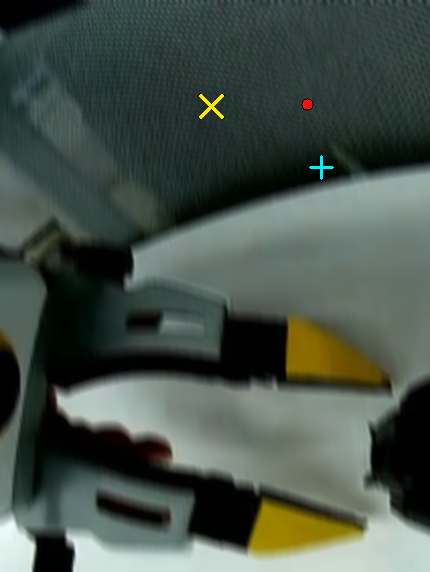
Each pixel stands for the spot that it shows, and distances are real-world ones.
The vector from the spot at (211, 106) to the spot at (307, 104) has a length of 6.0 centimeters.
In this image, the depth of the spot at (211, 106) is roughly 26.9 centimeters.
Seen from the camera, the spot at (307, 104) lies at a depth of 24.4 centimeters.
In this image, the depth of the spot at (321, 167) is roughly 27.6 centimeters.
